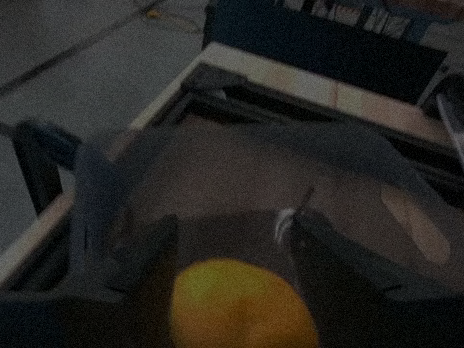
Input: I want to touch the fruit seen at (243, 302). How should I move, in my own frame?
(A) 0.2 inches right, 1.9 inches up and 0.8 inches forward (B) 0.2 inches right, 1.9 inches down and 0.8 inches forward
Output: (B) 0.2 inches right, 1.9 inches down and 0.8 inches forward
